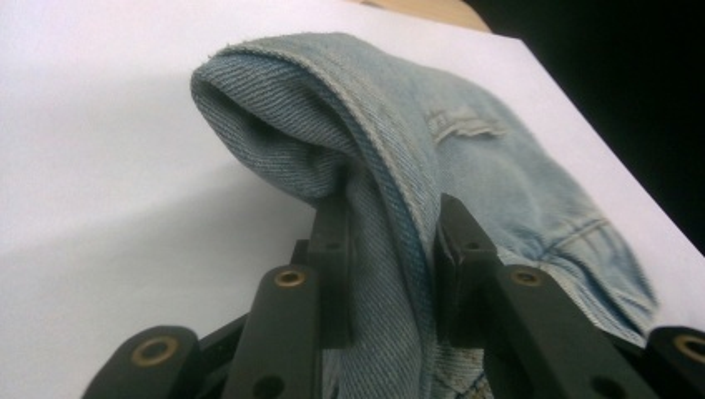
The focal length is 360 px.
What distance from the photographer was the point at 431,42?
0.33 metres

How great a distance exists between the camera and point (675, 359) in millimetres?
57

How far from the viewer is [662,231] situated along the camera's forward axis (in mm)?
381

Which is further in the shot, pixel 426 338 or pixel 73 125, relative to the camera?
pixel 73 125

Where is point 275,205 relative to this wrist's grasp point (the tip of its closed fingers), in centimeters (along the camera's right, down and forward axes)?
(-4.3, -0.5, 4.0)

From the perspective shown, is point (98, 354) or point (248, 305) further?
point (248, 305)

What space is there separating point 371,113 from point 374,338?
0.06 m

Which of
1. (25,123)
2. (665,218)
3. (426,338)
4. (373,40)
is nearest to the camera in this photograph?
(426,338)

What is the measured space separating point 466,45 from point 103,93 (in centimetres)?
33.2

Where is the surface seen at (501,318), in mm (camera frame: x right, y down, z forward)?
(28, 22, 67)

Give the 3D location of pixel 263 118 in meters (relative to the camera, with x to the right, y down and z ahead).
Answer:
(-0.023, -0.021, 0.095)

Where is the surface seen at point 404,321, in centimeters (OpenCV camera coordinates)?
(1.2, 2.9, 8.7)

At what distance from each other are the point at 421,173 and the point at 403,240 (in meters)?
0.02

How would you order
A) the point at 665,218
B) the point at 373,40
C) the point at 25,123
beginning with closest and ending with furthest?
the point at 25,123 < the point at 373,40 < the point at 665,218

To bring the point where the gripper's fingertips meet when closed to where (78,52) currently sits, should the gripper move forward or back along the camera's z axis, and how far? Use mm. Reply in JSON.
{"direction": "forward", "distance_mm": 29}

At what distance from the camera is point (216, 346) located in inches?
2.56

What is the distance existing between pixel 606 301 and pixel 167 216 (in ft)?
0.93

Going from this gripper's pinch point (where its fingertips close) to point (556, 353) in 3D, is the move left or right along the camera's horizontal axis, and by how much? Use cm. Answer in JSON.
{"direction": "right", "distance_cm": 2.0}

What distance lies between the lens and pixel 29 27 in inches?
5.39

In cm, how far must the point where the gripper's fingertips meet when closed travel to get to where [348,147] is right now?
2.9

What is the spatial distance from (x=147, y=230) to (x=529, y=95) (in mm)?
393

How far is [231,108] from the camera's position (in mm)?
97

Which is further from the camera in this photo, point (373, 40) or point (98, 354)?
point (373, 40)

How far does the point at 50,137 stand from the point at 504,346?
0.491 feet

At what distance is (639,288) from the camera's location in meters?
0.28

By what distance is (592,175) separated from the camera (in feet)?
1.19

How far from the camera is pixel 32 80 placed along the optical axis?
0.419 ft
